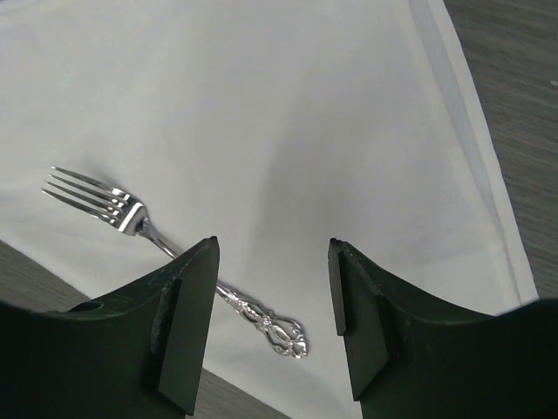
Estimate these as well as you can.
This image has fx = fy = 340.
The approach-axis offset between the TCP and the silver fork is 7.5 centimetres.
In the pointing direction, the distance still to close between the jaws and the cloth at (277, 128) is 9.4 centimetres.
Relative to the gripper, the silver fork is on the left.
